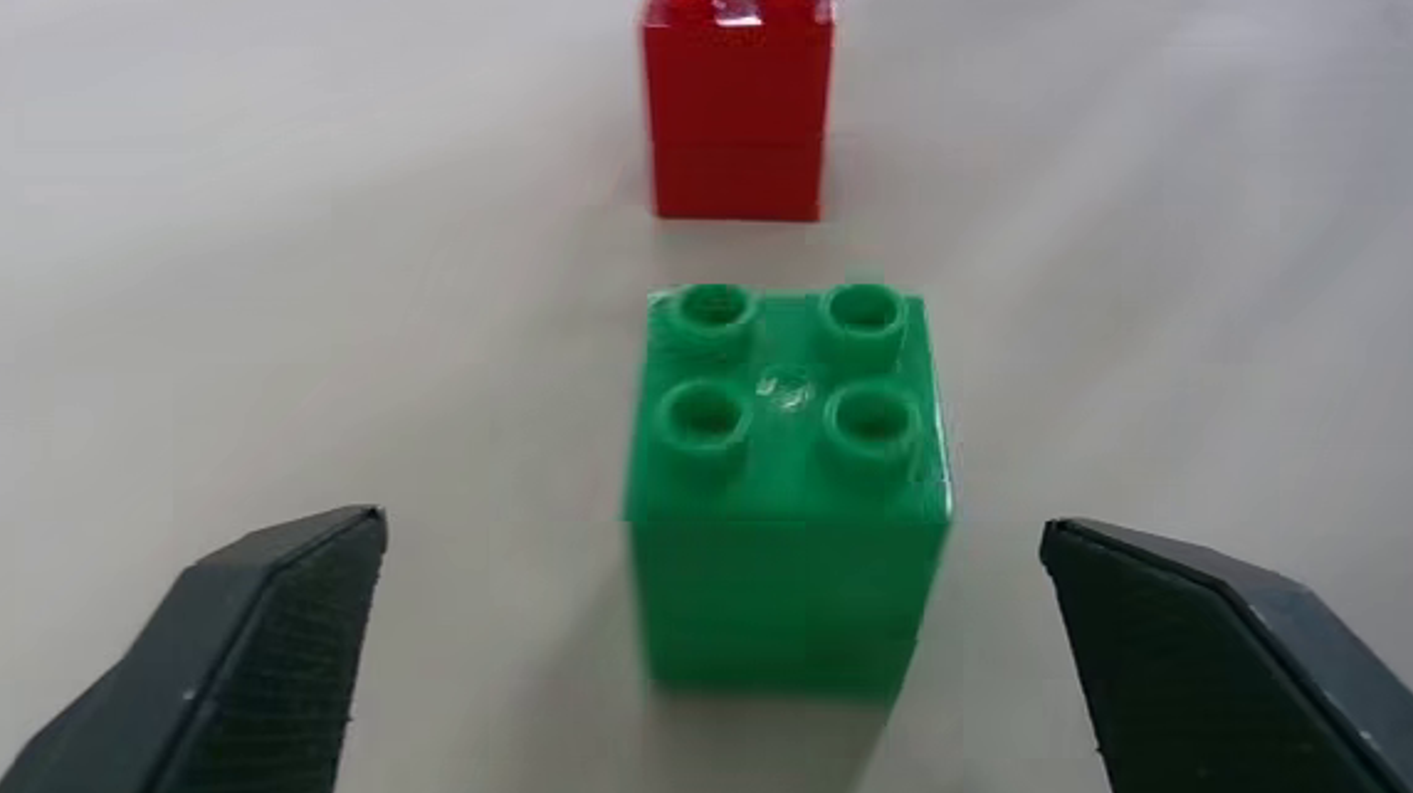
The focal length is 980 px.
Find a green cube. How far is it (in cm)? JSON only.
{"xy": [786, 487], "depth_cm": 9.6}
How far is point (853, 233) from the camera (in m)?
0.179
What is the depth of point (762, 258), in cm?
17.7
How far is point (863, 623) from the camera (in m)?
0.105
